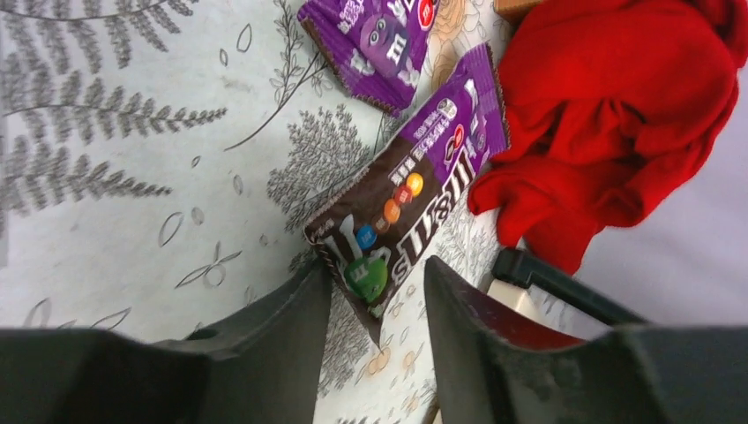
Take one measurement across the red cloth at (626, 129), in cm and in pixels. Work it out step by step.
True size ~ 9.9 cm
Edges: (506, 102), (710, 149)
Apparent size = sqrt((710 - 506)**2 + (149 - 102)**2) = 209 px
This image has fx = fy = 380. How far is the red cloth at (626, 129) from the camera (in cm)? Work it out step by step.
Depth = focal length * true size / apparent size = 380 * 9.9 / 209 = 18.0 cm
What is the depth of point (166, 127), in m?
0.101
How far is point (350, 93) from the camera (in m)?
0.140
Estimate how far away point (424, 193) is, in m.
0.156
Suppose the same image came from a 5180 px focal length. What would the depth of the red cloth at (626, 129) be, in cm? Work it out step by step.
Depth = focal length * true size / apparent size = 5180 * 9.9 / 209 = 245.4 cm
